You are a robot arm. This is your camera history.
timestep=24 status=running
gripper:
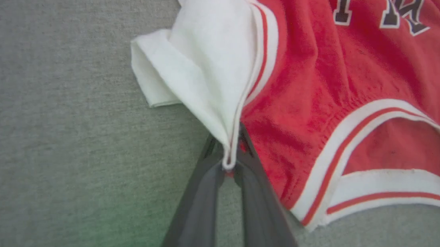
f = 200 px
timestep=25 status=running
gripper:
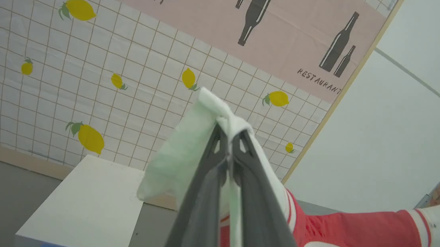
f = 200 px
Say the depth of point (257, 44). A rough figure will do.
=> The camera is 53 centimetres from point (257, 44).
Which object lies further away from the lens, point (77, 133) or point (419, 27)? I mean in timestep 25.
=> Point (419, 27) is farther.
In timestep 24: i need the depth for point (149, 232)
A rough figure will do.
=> It's 9 centimetres away.
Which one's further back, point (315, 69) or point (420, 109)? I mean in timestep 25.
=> My answer is point (420, 109).
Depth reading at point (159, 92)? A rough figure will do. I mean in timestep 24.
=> Close to 10 centimetres.
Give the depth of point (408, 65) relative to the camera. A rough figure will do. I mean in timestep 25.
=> Roughly 81 centimetres.
